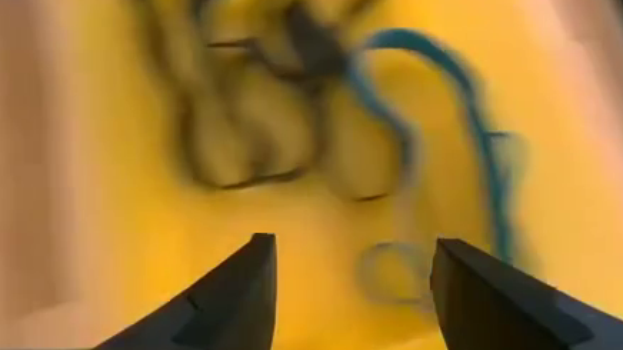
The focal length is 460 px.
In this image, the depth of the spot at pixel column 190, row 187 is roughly 24.0 centimetres.
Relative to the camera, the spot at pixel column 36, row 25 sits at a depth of 26.9 centimetres.
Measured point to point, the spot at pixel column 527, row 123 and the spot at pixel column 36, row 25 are 28.0 centimetres apart.
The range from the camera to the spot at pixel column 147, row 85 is 25.6 centimetres.
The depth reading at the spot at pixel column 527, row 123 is 23.5 centimetres.
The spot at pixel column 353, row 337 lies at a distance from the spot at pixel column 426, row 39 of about 15.2 centimetres.
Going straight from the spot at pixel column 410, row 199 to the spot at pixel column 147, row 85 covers 15.5 centimetres.
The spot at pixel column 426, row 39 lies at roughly 23.7 centimetres from the camera.
